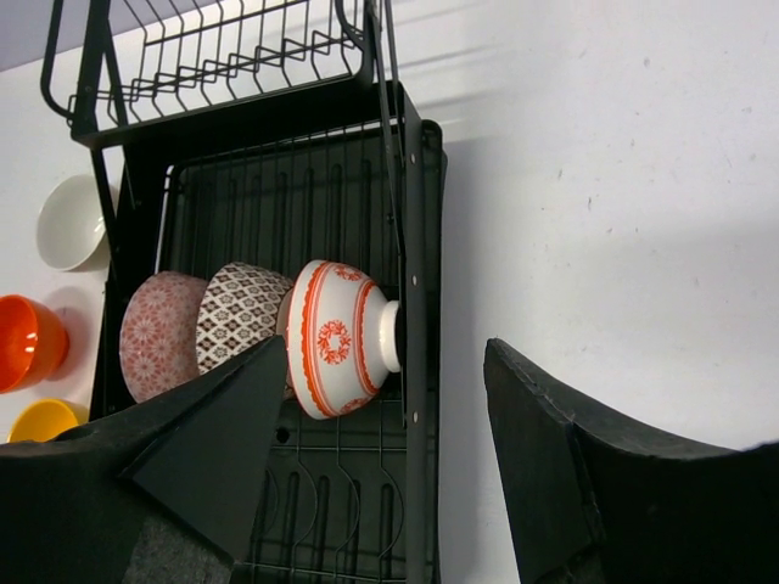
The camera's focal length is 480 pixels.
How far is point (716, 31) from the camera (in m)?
0.39
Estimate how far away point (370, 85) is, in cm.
33.2
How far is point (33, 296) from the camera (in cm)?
61.0
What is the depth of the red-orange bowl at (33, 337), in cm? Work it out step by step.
True size ≈ 9.0 cm
Opposite edges: (34, 302), (34, 383)
Size in the image = 383 - 302 = 81 px
Depth = focal length · true size / size in the image = 480 · 9.0 / 81 = 53.3 cm
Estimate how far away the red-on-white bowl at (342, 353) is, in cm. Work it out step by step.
True size ≈ 10.0 cm
Opposite edges: (340, 264), (345, 413)
Size in the image = √((345 - 340)² + (413 - 264)²) = 149 px
Depth = focal length · true size / size in the image = 480 · 10.0 / 149 = 32.2 cm
